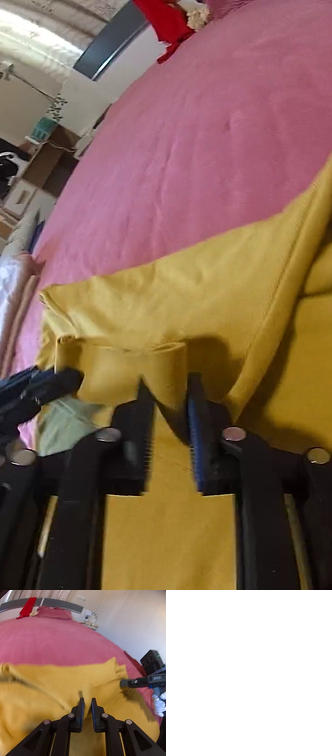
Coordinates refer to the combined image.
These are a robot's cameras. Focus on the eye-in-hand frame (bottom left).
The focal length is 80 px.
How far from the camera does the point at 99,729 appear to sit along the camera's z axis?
0.06 m

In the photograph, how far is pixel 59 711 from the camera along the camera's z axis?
104 millimetres

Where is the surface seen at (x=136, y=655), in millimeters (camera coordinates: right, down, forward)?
(933, -329, 1129)

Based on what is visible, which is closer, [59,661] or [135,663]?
[59,661]

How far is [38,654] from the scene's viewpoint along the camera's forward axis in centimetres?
21.0

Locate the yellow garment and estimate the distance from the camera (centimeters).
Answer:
(40, 692), 11.5 centimeters

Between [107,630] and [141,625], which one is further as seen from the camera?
[107,630]

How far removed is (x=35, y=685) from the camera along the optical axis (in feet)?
0.38

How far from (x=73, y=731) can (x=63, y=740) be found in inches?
0.91

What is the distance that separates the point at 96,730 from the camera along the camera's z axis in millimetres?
60

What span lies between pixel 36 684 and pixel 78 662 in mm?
155

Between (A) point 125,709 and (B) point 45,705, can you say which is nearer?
(B) point 45,705

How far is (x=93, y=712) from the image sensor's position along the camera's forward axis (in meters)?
0.08

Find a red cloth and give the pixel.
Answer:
(27,608)

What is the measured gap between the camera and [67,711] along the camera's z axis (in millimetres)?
106

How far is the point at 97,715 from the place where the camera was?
75 mm

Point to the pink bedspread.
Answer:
[47, 641]

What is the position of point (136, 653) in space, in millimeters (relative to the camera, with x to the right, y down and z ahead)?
(918, -372, 1131)

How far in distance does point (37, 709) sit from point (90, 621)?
2039 millimetres

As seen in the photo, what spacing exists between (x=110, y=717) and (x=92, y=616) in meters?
2.15
